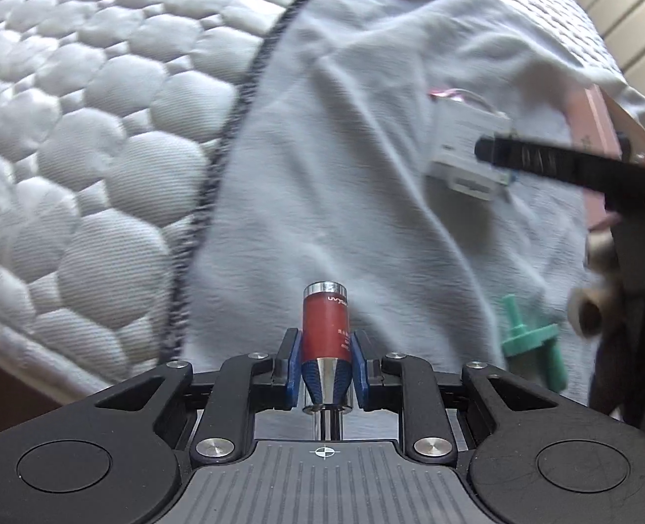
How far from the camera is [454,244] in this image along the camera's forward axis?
0.837 ft

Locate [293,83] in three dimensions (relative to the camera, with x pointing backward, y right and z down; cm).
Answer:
(-28.9, -2.5, -15.2)

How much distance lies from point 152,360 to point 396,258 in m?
0.169

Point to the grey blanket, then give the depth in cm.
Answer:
(347,171), 26.2 cm

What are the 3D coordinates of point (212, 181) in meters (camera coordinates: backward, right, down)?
(-0.228, -0.071, -0.052)

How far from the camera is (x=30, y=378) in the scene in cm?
17.0

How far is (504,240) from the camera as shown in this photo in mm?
283

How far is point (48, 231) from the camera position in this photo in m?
0.198

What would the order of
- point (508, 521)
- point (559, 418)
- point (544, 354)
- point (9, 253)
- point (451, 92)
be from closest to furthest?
1. point (508, 521)
2. point (559, 418)
3. point (9, 253)
4. point (544, 354)
5. point (451, 92)

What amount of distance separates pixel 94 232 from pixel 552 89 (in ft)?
1.776

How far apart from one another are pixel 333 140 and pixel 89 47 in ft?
0.855

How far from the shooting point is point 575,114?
1.248 ft

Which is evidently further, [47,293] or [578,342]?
[578,342]

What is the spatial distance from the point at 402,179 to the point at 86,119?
25.2 centimetres

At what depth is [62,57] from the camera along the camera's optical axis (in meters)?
0.248

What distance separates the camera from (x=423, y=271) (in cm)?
24.7

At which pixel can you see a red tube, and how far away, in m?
(324, 326), 0.135 m

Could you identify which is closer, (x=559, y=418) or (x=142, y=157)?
(x=559, y=418)

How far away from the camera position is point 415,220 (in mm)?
253
